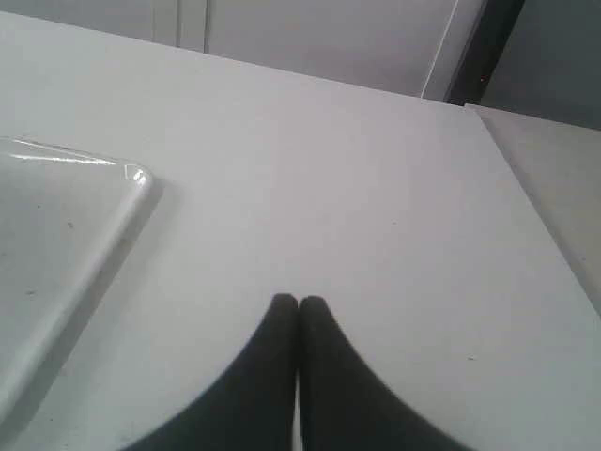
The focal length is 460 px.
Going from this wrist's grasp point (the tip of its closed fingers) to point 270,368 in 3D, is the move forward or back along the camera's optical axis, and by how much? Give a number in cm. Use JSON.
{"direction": "back", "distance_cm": 4.4}

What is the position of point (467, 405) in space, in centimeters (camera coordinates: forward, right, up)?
(28.7, 10.3, -12.4)

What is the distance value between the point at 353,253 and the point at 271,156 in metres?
0.16

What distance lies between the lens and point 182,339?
0.29 metres

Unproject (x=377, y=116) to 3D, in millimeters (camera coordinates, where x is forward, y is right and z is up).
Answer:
(621, 104, 117)

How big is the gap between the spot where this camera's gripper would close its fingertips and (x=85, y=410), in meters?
0.19

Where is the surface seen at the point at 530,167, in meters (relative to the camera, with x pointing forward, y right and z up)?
(0.570, 0.282, 0.044)

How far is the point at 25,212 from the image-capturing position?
14.37 inches

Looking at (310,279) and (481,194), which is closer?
(310,279)

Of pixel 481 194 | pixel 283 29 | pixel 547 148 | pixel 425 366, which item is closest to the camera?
pixel 425 366

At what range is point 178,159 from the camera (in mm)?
463

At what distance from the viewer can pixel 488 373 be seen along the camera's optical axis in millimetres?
309

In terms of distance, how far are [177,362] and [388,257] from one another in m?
0.19

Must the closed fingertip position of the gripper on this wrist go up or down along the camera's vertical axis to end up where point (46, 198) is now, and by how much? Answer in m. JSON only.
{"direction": "up", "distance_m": 0.036}

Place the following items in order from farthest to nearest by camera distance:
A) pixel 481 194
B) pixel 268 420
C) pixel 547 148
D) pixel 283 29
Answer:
pixel 283 29 → pixel 547 148 → pixel 481 194 → pixel 268 420

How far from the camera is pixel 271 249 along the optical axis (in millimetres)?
377

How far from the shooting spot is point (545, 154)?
1.990 ft

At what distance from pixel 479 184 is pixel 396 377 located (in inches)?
11.35

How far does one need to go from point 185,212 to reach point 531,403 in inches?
11.44

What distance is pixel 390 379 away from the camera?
0.967 feet

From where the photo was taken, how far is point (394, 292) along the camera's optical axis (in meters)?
0.36

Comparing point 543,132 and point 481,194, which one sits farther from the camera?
point 543,132

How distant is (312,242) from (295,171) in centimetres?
11.1

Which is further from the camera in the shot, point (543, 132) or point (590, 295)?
point (543, 132)

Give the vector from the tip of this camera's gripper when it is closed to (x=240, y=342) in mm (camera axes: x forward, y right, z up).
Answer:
(181, -37, -58)

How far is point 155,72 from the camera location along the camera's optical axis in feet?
2.04

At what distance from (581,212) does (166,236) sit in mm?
433
